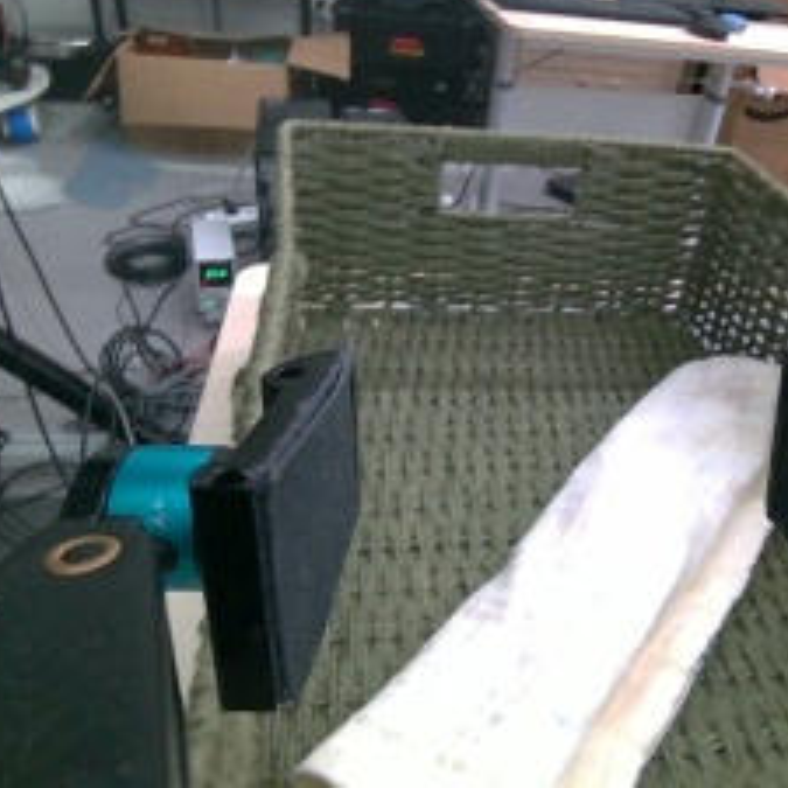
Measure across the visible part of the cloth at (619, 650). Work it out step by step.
Physical span ≈ 7.9 cm
Opposite edges: (514, 553), (679, 705)
Apparent span = √((679 - 514)² + (705 - 553)²) = 224 px
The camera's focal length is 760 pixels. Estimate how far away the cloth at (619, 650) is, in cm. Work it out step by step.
Depth = focal length · physical span / apparent span = 760 · 7.9 / 224 = 26.8 cm
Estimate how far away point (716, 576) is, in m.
0.293
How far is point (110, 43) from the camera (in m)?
2.656
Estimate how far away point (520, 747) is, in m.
0.223
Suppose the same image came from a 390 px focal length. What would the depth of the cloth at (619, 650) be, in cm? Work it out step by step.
Depth = focal length · physical span / apparent span = 390 · 7.9 / 224 = 13.8 cm
